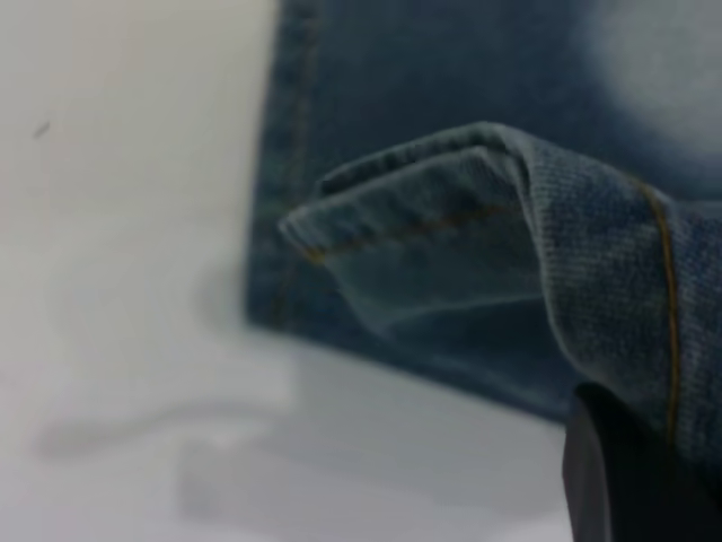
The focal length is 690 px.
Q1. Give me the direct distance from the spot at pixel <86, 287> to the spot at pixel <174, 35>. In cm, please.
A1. The spot at pixel <86, 287> and the spot at pixel <174, 35> are 9.8 cm apart.

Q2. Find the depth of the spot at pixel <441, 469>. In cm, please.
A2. The z-distance from the camera to the spot at pixel <441, 469> is 23.8 cm.

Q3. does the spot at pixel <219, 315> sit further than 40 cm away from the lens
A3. no

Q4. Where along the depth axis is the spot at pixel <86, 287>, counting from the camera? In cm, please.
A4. The picture puts the spot at pixel <86, 287> at a depth of 23.6 cm.

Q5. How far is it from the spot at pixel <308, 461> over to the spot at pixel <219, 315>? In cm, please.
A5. Measured in 3D, the distance from the spot at pixel <308, 461> to the spot at pixel <219, 315> is 5.8 cm.

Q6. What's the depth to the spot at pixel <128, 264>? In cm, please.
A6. From the lens, the spot at pixel <128, 264> is about 23.9 cm away.

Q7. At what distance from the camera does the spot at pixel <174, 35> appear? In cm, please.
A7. The camera is separated from the spot at pixel <174, 35> by 25.8 cm.

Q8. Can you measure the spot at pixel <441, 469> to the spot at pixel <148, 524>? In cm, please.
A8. Measured point to point, the spot at pixel <441, 469> and the spot at pixel <148, 524> are 9.7 cm apart.

